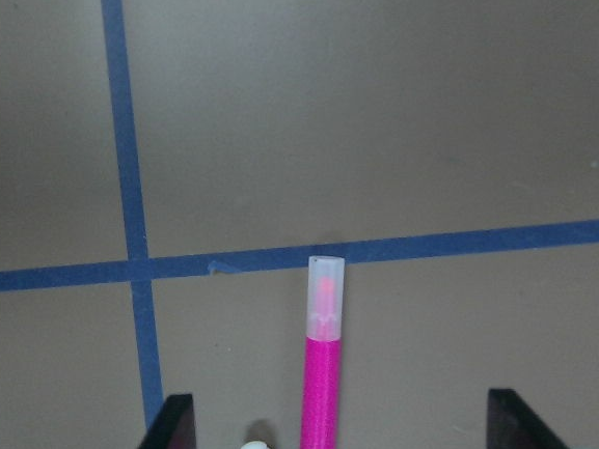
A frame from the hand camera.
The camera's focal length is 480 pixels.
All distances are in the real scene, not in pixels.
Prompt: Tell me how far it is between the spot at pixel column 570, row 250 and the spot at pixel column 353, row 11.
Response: Straight-line distance, the spot at pixel column 570, row 250 to the spot at pixel column 353, row 11: 14.2 centimeters.

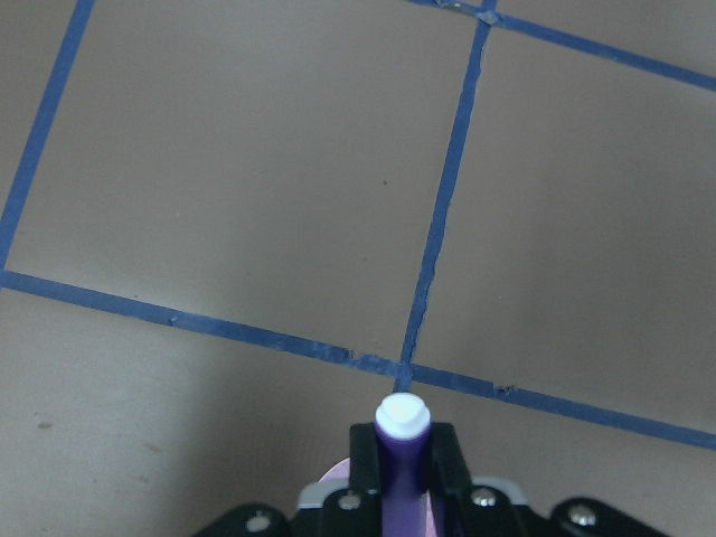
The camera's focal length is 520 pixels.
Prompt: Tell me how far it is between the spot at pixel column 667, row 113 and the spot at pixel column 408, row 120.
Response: Straight-line distance, the spot at pixel column 667, row 113 to the spot at pixel column 408, row 120: 17.8 centimeters.

